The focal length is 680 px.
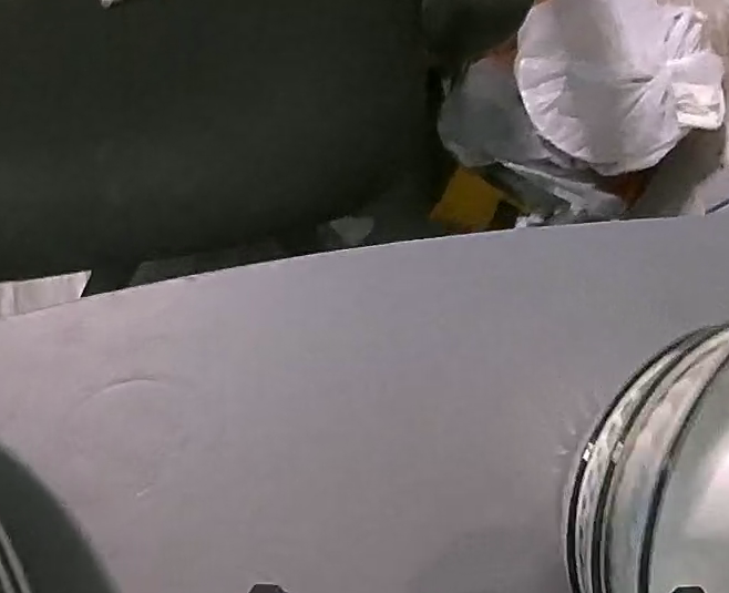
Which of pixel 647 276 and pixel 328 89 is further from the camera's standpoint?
pixel 328 89

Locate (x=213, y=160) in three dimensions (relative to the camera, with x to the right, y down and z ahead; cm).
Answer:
(-9.9, -9.0, 43.4)

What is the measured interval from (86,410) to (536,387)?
138mm

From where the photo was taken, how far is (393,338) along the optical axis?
0.662 ft

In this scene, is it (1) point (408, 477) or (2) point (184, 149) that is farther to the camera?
(2) point (184, 149)

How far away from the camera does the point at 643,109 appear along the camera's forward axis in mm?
550

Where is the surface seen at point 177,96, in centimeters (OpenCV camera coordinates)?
(-12.7, -13.7, 43.8)

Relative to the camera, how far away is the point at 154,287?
8.00 inches

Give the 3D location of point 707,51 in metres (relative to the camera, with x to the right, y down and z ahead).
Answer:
(0.290, -0.231, 0.528)

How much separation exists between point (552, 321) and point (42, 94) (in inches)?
15.82

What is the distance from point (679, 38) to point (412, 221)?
15.05 inches

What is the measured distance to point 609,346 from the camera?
0.203 meters

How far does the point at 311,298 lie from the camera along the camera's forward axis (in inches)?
8.00

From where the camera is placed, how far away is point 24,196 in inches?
16.76

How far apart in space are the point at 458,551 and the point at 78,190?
35.6 cm

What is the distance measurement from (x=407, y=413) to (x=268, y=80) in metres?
0.312

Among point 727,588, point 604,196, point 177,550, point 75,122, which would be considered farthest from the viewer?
point 604,196

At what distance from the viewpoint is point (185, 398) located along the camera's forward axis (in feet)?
0.647

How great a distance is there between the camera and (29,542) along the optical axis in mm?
188

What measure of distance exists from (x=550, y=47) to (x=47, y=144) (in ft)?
1.386

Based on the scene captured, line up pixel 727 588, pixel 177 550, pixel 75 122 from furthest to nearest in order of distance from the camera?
pixel 75 122
pixel 177 550
pixel 727 588

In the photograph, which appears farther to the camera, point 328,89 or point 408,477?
point 328,89

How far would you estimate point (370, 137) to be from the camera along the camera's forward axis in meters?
0.444
